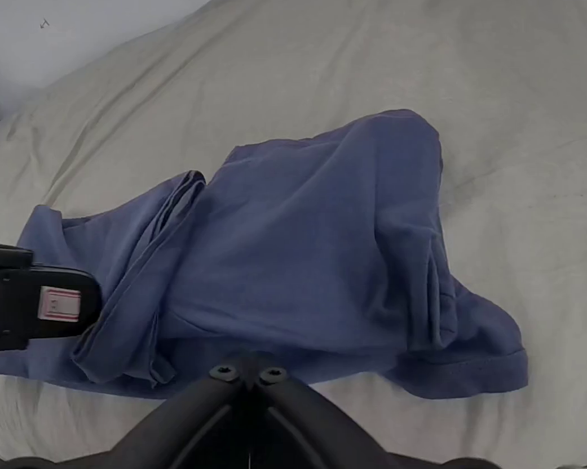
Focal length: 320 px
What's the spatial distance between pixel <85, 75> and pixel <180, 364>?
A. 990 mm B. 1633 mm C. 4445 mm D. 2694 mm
A.

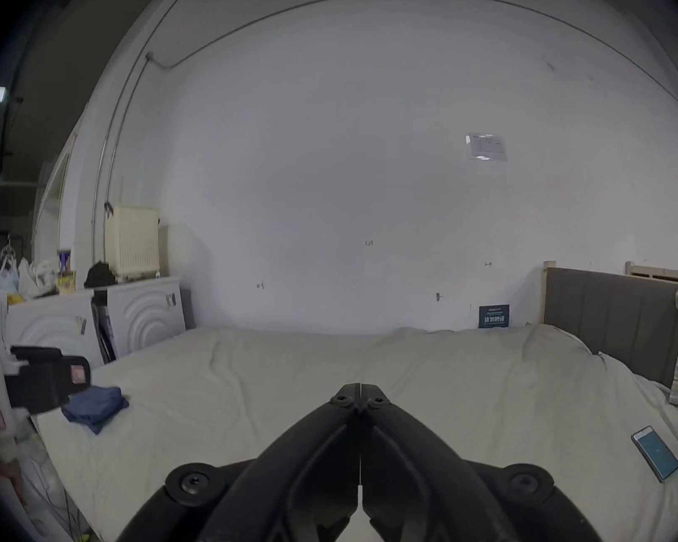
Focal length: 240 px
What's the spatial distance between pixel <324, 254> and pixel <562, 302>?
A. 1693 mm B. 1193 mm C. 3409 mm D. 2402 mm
B.

